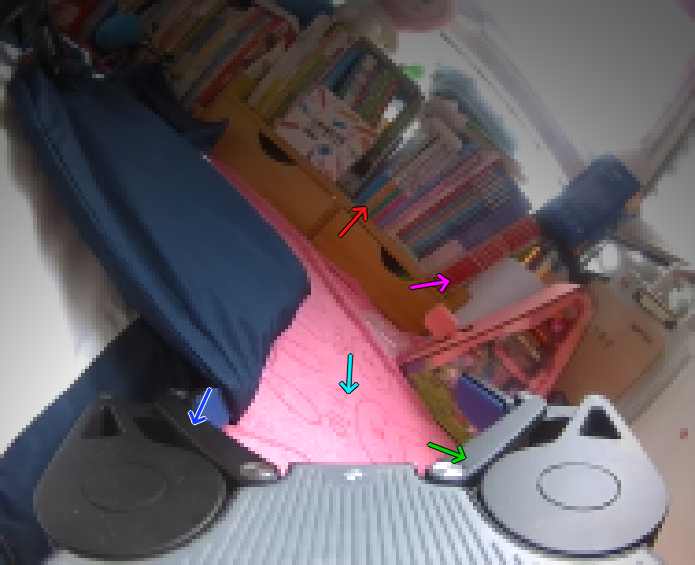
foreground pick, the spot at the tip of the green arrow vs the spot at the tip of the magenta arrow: The spot at the tip of the green arrow
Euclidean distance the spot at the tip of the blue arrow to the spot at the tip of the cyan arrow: 19.8 centimeters
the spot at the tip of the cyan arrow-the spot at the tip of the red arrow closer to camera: The spot at the tip of the cyan arrow
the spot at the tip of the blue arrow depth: 7.3 centimeters
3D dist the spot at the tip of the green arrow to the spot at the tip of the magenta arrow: 47.9 centimeters
